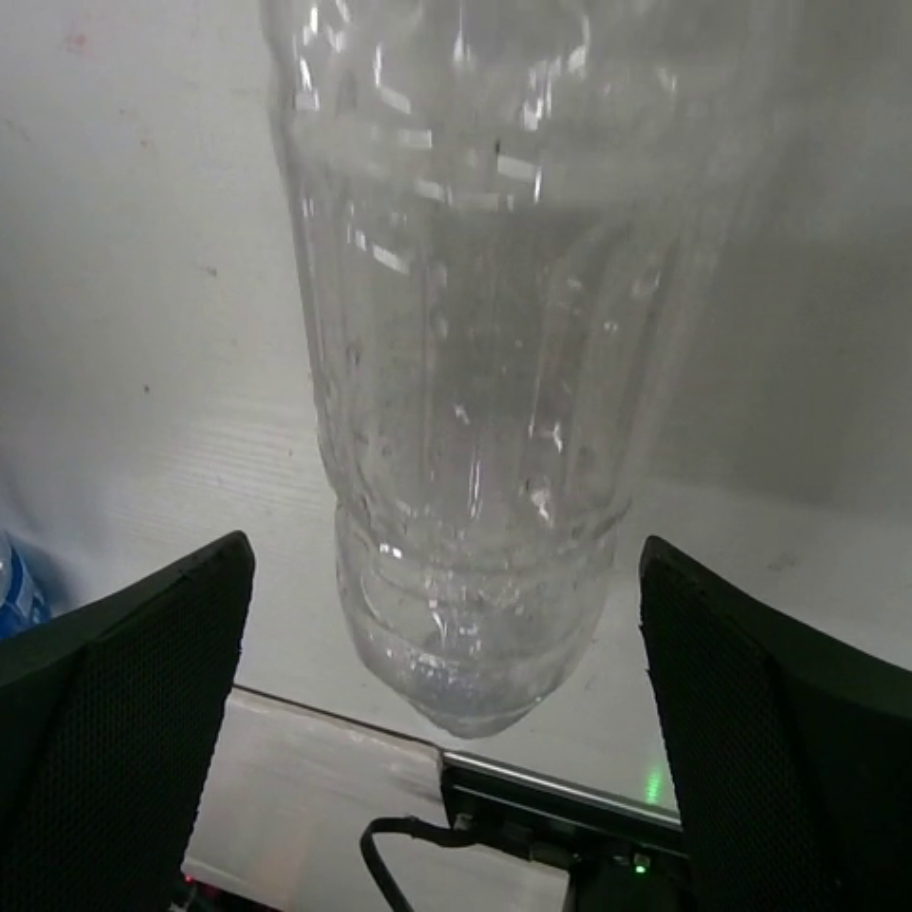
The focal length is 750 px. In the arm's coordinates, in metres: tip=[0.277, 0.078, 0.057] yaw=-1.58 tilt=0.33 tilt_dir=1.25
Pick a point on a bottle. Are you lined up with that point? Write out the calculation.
Bottle: at (456, 361)
Where the gripper would land: (505, 415)
Gap right in the image ≈ -0.012 m
Gap up in the image ≈ 0.014 m
Image right, in the arm's axes = (cos(yaw), sin(yaw)) = (cos(-1.58), sin(-1.58)) = (-0.009, -1.000)
Image up, in the arm's axes = (-sin(yaw), cos(yaw)) = (1.000, -0.009)
Move = gap right * image right + gap up * image up = -0.012 * (-0.009, -1.000) + 0.014 * (1.000, -0.009) = (0.014, 0.012) m
New position = tip + move = (0.277, 0.078) + (0.014, 0.012) = (0.291, 0.090) m
Distance to move = sqrt(0.014^2 + 0.012^2) = 0.018 m
Lined up (within 0.02 m)? 0.018 < 0.02, so yes
